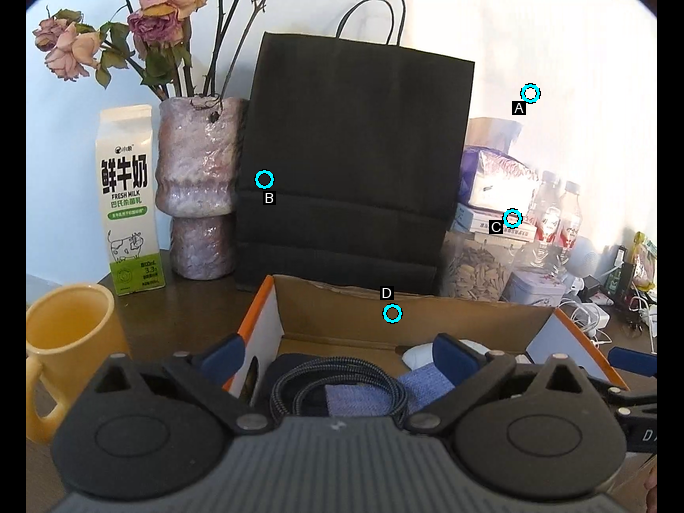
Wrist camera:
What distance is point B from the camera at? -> approximately 32.6 cm
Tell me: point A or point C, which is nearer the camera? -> point C
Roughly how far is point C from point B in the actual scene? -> approximately 30.2 cm
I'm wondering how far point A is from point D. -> approximately 44.9 cm
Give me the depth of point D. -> approximately 27.9 cm
